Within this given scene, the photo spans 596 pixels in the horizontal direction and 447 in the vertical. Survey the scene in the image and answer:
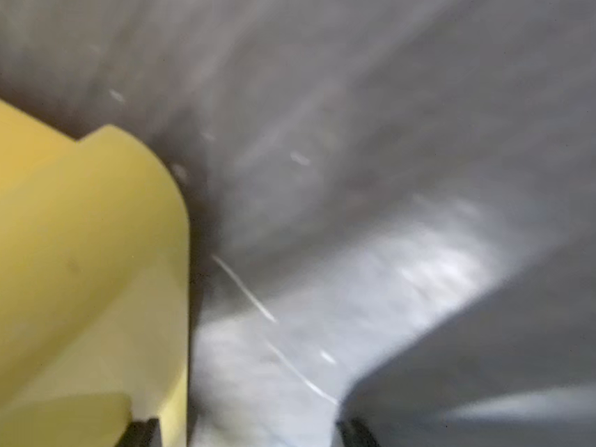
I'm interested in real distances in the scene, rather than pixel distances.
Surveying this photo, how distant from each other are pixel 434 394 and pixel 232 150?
0.163ft

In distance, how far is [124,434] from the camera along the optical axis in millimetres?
89

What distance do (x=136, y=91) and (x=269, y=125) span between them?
0.027 m

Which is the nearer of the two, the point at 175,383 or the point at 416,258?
the point at 416,258

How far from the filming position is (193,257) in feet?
0.315

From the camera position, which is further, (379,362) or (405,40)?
(379,362)

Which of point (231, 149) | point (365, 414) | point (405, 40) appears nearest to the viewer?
point (405, 40)

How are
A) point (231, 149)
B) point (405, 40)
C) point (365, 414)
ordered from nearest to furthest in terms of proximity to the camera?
point (405, 40) → point (231, 149) → point (365, 414)

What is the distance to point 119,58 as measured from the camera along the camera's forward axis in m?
0.074

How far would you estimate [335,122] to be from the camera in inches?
2.43

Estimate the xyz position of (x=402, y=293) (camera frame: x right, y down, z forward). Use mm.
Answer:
(15, 9, 73)

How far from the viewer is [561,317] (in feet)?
0.204

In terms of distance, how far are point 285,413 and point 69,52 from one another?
3.30 inches

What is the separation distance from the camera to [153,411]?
10.3 cm

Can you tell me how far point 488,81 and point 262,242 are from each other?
0.147ft

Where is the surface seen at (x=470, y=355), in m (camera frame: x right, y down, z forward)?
(0.025, 0.018, 0.073)

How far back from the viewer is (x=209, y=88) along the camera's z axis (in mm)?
69

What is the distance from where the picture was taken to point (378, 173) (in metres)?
0.063

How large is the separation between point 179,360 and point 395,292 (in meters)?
0.054

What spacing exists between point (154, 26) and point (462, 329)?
0.062 m

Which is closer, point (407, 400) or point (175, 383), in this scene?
point (407, 400)

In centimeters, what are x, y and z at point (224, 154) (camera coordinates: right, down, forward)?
(-1.2, -1.1, 7.5)

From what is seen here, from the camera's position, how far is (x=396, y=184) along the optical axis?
0.063 m
